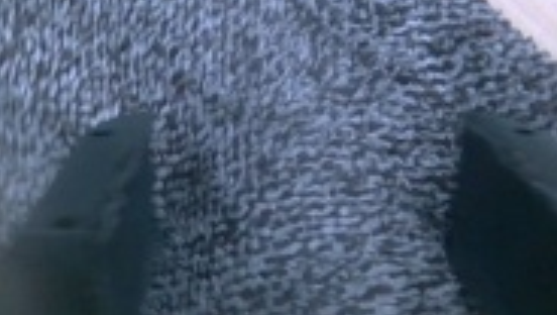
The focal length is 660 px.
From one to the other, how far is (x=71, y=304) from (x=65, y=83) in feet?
0.192

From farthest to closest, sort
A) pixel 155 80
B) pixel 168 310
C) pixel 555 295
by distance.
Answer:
pixel 155 80 > pixel 168 310 > pixel 555 295

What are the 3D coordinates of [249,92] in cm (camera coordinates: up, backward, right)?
(1.2, -11.5, -0.5)

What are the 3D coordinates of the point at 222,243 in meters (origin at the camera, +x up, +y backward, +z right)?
(-0.013, -0.100, -0.009)

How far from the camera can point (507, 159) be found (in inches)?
3.24

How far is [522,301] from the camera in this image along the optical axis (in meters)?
0.079

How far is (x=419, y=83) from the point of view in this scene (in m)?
0.117

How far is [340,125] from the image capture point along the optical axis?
0.112m

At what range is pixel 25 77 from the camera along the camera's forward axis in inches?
4.58

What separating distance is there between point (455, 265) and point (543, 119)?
3.2 centimetres

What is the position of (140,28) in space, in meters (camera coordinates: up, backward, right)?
(0.024, -0.122, -0.026)

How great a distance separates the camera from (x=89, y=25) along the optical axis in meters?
0.123

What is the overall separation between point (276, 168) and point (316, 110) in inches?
0.56

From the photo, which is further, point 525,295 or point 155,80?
point 155,80

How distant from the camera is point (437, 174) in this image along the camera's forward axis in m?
0.107

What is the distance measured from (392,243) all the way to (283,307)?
0.063ft

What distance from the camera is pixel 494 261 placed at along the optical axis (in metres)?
0.085

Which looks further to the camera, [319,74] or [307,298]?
[319,74]

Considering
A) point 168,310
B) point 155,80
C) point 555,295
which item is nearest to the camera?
point 555,295

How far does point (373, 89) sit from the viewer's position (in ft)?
0.384

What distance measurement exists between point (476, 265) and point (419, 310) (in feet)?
0.038

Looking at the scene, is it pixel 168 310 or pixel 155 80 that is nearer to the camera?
pixel 168 310
